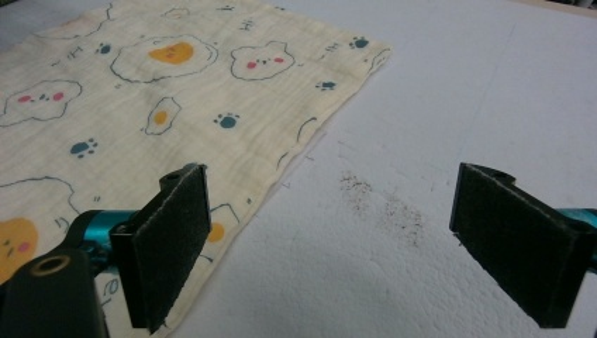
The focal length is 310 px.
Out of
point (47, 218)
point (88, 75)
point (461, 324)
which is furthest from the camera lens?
point (88, 75)

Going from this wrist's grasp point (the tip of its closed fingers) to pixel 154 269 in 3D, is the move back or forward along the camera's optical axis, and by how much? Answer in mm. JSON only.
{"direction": "back", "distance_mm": 44}

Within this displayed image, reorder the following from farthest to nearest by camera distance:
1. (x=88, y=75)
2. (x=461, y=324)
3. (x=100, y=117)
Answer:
(x=88, y=75) → (x=100, y=117) → (x=461, y=324)

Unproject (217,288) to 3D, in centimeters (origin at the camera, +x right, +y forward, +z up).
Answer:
(-3.6, 13.6, -5.3)

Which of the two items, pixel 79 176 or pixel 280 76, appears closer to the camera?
pixel 79 176

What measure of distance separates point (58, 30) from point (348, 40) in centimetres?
27.7

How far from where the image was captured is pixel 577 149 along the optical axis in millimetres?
180

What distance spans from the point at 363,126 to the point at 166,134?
0.419 ft

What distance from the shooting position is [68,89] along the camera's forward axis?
23.2 cm

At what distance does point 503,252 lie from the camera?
0.250 ft

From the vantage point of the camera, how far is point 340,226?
0.504 ft

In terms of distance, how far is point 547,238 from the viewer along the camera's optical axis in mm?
63

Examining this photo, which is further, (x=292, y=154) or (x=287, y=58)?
(x=287, y=58)

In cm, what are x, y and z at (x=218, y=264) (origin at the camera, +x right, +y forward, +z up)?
(-3.7, 14.3, -4.5)

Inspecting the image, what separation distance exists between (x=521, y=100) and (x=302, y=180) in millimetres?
165

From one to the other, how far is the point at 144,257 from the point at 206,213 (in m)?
0.038

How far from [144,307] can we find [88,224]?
26mm

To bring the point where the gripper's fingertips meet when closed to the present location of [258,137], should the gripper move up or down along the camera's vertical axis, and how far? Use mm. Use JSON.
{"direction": "up", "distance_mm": 26}

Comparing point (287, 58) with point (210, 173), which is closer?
point (210, 173)

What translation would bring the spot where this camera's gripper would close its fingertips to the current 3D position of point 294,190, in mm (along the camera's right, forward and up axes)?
(-11, 55, -6)

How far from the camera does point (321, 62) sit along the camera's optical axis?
0.244 m

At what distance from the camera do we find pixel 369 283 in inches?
5.33

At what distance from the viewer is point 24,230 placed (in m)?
0.157

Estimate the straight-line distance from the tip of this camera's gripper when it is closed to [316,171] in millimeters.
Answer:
64

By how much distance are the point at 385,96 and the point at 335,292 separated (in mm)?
141

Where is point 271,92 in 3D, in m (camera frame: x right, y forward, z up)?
(-0.020, 0.223, 0.055)

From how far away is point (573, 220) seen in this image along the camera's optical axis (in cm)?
6.2
